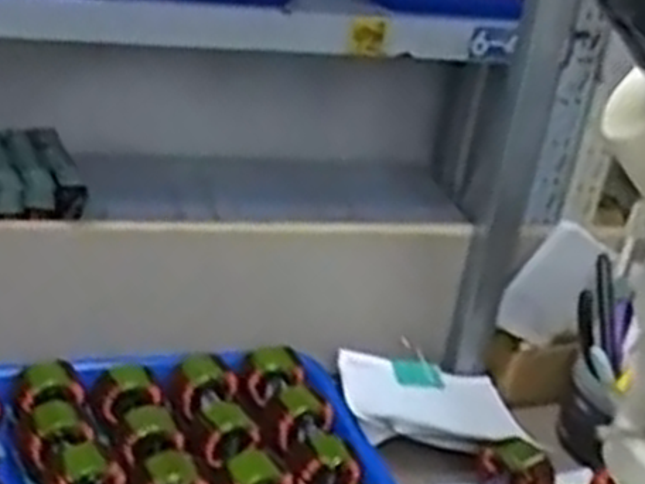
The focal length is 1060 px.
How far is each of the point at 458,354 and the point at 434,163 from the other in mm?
1187

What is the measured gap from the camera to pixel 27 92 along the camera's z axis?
5.318 ft

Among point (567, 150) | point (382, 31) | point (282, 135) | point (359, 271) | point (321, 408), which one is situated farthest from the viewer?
point (282, 135)

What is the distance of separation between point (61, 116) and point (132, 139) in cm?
15.2

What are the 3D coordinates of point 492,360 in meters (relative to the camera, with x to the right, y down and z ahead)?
(0.136, 0.095, 0.862)

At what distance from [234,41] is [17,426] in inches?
34.51

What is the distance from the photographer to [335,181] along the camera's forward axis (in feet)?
6.746

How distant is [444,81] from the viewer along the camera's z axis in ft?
6.219

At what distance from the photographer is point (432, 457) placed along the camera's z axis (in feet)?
2.527

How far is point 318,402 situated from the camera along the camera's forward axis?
2.443 feet

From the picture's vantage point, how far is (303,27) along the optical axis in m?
1.434

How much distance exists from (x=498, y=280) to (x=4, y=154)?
3.299ft

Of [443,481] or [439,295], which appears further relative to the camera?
[439,295]

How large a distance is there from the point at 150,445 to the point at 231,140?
1279 millimetres

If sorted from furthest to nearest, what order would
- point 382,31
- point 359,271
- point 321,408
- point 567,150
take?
point 567,150 → point 382,31 → point 359,271 → point 321,408

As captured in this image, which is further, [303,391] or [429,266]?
[429,266]

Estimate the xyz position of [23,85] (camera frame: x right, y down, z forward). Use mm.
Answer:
(-453, -237, 1591)

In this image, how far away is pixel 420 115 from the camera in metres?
1.953

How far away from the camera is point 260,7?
1.407m

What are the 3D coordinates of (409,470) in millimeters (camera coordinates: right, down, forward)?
(62, 163, 762)

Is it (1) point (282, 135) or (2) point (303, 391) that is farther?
(1) point (282, 135)

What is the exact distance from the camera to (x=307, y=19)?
56.12 inches

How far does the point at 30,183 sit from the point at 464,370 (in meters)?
0.923
